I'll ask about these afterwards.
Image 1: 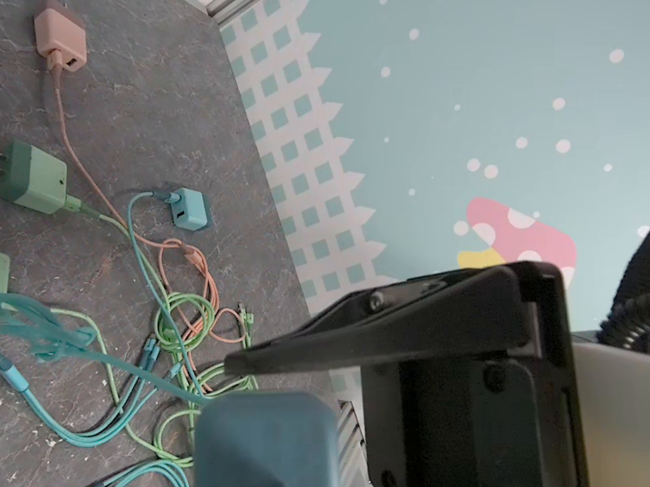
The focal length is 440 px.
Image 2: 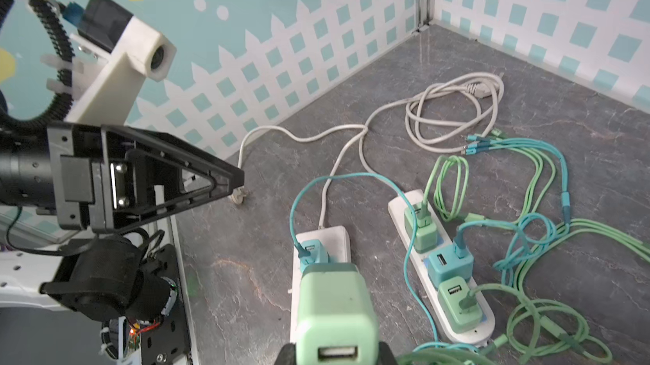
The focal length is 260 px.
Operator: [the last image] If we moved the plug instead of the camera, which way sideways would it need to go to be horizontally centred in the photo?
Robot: Left.
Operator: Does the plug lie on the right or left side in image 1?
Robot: Left.
